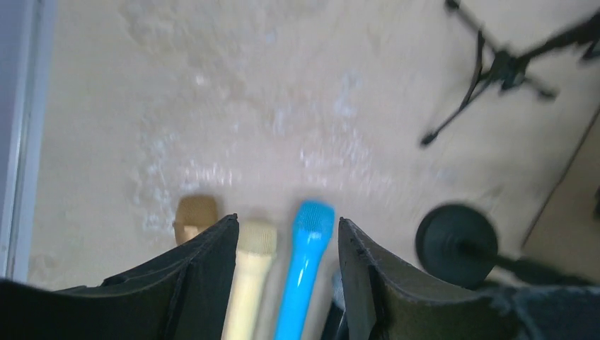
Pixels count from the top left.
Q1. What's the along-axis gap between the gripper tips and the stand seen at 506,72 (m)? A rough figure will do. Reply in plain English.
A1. Depth-wise, along the approach, the stand seen at 506,72 lies in front of the fingers by 0.24 m.

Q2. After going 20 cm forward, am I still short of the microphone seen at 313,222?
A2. Nope

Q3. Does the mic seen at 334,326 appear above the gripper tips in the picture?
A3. Nope.

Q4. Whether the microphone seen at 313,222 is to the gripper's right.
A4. Yep

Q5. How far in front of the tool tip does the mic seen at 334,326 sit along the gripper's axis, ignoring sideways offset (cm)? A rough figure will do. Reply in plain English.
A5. The forward distance from the fingertips along the gripper's pointing direction to the mic seen at 334,326 is 2 cm.

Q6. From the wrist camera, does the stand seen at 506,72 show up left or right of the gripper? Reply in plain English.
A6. The side of the gripper that the stand seen at 506,72 is on is the right.

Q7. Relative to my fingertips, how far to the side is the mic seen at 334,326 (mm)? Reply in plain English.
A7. The off-center distance of the mic seen at 334,326 from the gripper centerline is 42 mm right.

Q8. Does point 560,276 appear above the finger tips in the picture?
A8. Nope.

